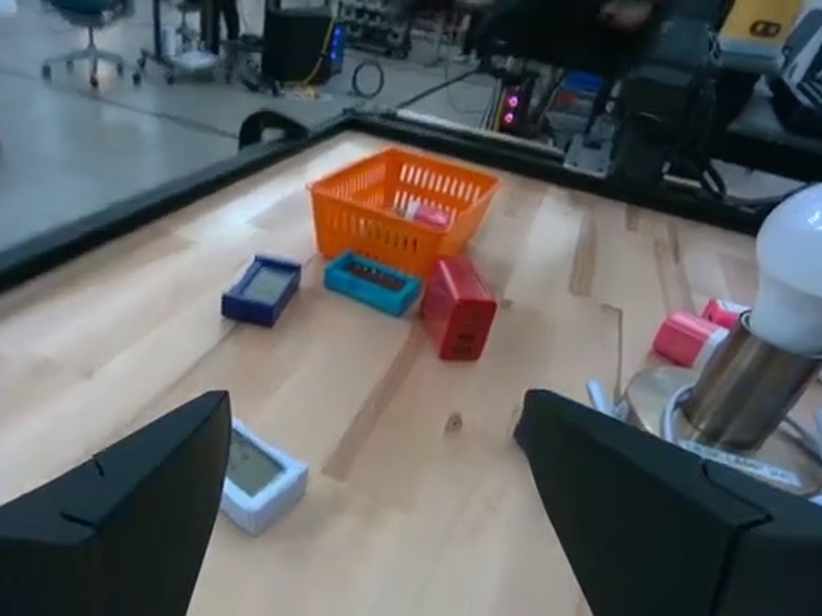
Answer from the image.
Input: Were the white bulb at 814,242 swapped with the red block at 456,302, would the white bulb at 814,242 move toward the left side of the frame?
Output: yes
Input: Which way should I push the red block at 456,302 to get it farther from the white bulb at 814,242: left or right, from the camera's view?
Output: left
